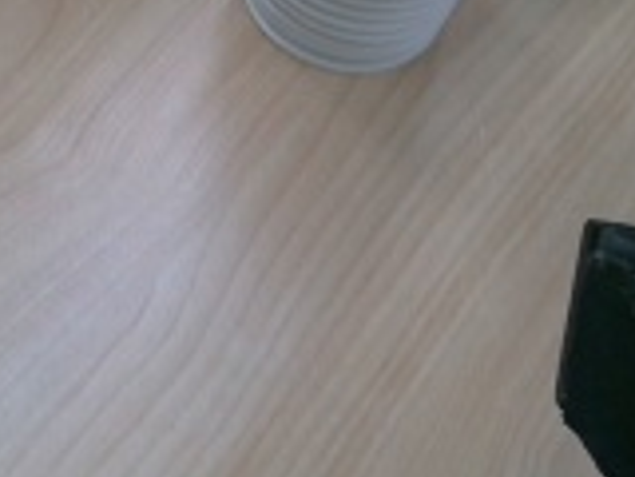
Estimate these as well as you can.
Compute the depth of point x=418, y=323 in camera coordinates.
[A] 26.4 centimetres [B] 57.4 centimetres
A

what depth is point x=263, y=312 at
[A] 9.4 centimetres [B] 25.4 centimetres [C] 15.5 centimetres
B

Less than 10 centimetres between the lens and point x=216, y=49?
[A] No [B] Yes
A

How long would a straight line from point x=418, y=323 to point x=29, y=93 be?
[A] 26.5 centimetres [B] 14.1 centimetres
B

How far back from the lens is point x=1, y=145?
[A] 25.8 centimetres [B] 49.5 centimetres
A

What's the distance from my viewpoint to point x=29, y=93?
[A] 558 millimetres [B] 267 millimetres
B

